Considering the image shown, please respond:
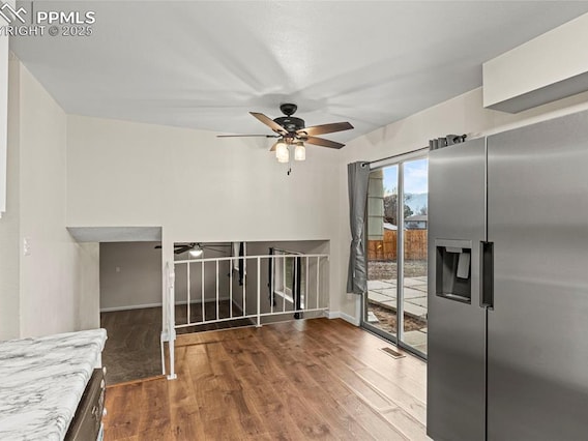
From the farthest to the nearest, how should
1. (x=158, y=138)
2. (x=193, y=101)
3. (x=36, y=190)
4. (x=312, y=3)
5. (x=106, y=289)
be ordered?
(x=106, y=289), (x=158, y=138), (x=193, y=101), (x=36, y=190), (x=312, y=3)

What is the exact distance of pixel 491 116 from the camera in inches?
110

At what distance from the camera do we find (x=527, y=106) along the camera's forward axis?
94.0 inches

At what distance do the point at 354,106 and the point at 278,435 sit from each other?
2.92 meters

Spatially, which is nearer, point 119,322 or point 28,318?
point 28,318

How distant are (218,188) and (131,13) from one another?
268 cm

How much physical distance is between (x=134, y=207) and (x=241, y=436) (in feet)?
9.31

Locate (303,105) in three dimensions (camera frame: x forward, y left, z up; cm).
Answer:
(332, -10, 115)

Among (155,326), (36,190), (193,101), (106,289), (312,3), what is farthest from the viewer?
(106,289)

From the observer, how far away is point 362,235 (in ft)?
14.8

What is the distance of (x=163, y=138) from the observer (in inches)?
162

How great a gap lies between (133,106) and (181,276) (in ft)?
19.6

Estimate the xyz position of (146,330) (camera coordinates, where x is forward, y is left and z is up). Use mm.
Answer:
(6221, 2745, -2055)

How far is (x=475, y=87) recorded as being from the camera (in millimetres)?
2853

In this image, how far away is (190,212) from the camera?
4.28 m

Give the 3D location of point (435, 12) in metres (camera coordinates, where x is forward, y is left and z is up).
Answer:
(1.83, -0.78, 1.15)

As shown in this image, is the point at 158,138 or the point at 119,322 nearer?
the point at 158,138

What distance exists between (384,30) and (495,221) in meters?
1.29

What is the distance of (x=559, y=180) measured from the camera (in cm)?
151

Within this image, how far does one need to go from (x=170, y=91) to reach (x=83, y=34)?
951mm

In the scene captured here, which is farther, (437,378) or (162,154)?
(162,154)

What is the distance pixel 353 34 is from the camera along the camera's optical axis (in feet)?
6.76

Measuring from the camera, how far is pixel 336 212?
5111 millimetres
